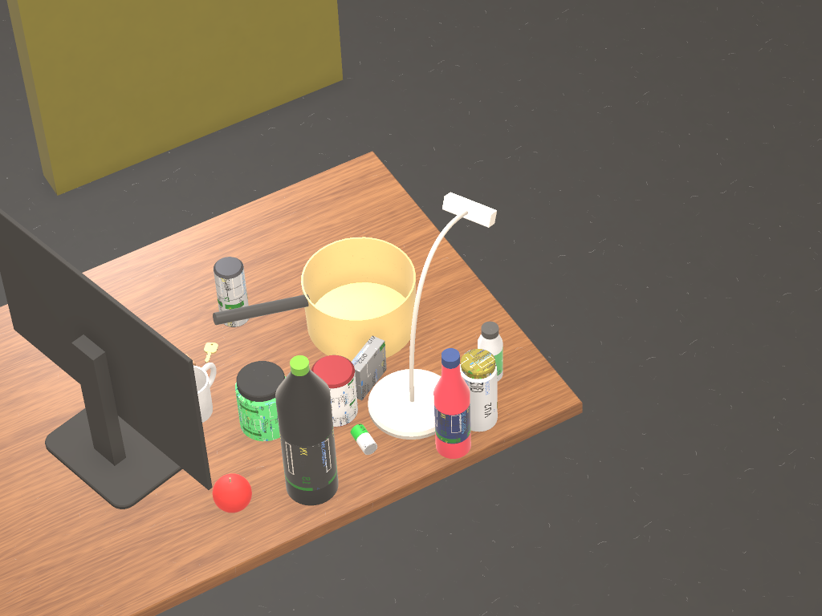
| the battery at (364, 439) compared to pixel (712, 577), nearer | battery at (364, 439) |
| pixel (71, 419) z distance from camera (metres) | 3.97 |
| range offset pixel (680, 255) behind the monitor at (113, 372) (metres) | 1.76 |
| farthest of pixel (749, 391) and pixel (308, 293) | pixel (749, 391) |
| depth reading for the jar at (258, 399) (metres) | 3.86 |
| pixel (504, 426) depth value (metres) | 3.94 |
